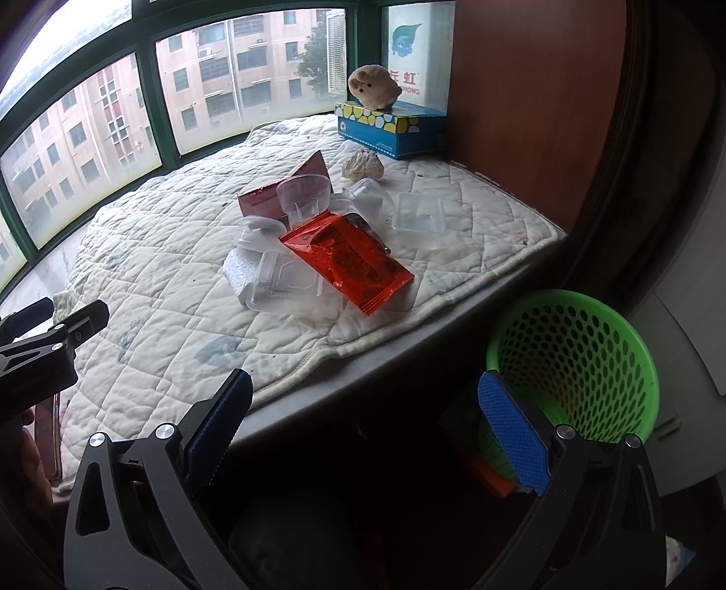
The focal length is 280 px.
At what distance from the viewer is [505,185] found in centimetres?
41.4

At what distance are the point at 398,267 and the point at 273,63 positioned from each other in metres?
0.759

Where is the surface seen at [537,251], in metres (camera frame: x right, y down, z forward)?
(0.221, -0.053, 0.306)

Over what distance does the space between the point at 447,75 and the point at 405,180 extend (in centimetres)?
77.9

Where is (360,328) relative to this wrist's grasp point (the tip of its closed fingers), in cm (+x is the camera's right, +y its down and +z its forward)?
(-0.6, -0.5, 11.6)

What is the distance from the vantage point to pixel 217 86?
0.531 metres

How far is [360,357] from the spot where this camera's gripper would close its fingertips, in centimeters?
10.6

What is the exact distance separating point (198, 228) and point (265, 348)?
261mm

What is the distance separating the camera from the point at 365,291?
232 millimetres

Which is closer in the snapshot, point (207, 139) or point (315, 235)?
point (315, 235)

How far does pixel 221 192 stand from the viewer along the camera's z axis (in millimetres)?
443

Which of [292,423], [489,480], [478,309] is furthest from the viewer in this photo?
[489,480]

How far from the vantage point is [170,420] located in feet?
0.597

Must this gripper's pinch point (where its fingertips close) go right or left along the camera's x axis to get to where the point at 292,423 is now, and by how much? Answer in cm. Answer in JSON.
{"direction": "left", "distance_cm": 5.9}

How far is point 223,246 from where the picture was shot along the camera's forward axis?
0.333m

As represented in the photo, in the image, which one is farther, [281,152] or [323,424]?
[281,152]

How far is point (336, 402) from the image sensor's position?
0.216 m

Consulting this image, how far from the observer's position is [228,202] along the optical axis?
0.416 metres

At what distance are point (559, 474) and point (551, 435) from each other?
0.69 inches

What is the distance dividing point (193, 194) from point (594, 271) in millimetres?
986

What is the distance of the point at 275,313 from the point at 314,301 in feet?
0.130

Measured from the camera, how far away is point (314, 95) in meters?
0.708

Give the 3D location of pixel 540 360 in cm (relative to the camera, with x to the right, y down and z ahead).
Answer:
(31.2, 12.0, 41.7)

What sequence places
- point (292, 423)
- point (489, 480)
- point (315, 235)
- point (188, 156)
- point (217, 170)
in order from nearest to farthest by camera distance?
1. point (292, 423)
2. point (315, 235)
3. point (489, 480)
4. point (217, 170)
5. point (188, 156)

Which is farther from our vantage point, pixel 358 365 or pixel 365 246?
pixel 365 246

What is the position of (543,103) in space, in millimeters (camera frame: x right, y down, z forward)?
(257, -273, 271)

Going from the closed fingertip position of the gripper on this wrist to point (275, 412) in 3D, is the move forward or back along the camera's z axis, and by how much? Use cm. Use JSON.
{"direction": "forward", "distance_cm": 7.2}
